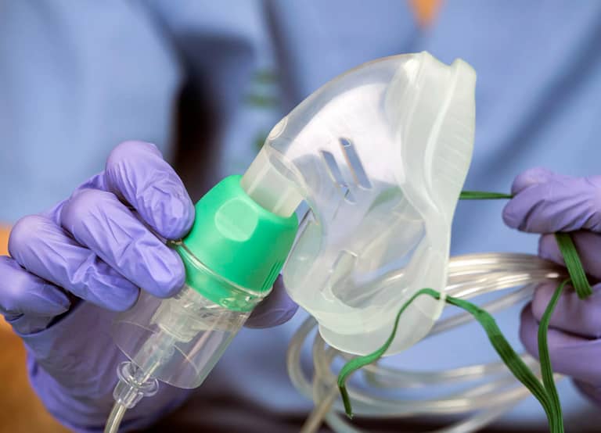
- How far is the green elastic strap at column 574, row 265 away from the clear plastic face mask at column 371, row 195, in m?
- ~0.099 m
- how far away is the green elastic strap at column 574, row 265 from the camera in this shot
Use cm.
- ~40.5 cm
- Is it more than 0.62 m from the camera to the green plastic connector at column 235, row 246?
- no
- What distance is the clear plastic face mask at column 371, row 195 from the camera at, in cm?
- ~35.7 cm
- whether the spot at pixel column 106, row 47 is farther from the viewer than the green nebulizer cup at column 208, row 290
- yes
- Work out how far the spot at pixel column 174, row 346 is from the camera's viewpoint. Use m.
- ~0.370 m
